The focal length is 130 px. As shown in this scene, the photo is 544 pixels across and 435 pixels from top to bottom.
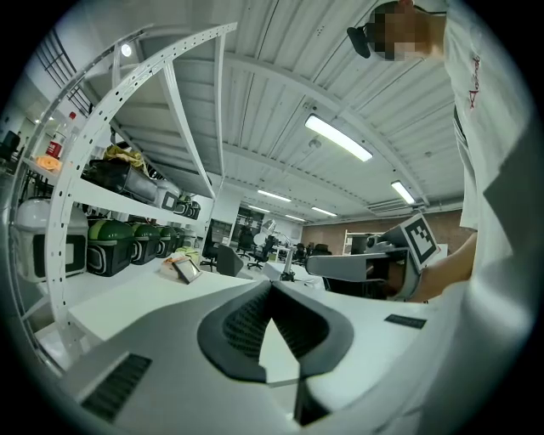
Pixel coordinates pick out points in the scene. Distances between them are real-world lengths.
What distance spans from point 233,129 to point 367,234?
17.079 ft

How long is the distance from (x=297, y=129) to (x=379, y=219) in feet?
15.823

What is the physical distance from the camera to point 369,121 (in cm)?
141.1

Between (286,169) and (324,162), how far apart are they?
0.923 m

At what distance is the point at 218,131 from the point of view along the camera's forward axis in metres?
1.019

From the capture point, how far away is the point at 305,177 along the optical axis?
10.815 ft

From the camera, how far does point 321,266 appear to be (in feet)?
0.510

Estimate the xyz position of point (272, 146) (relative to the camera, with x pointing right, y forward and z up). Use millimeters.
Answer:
(-2, 2629, 1504)

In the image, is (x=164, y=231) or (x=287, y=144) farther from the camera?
(x=287, y=144)

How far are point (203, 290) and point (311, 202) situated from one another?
489.6 cm

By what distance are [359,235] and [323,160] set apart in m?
3.307

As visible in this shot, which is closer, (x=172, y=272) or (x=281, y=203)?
(x=172, y=272)

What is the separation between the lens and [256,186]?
4.802 metres

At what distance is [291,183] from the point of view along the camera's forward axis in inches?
163.11

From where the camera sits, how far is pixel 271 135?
2.307 metres

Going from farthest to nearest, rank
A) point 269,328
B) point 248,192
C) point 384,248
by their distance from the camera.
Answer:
point 248,192 → point 269,328 → point 384,248

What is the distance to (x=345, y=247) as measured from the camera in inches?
187.71

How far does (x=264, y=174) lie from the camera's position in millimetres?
3921

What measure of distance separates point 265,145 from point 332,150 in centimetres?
143.5

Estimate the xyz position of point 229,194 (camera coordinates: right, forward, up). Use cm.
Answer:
(-175.6, 499.7, 79.6)

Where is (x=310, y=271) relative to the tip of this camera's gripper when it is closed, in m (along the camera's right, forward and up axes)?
(0.044, 0.052, -0.024)

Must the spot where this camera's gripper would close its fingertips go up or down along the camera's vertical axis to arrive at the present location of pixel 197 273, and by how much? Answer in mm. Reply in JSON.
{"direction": "down", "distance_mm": 247}

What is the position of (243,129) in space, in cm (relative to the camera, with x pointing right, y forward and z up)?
(-58.2, 226.9, 171.4)

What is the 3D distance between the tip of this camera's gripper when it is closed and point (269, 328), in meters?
0.372

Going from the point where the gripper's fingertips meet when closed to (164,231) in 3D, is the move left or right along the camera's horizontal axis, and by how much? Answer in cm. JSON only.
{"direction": "left", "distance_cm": 94.9}

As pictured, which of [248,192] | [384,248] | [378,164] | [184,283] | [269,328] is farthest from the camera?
[248,192]

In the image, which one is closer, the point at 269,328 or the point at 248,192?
the point at 269,328
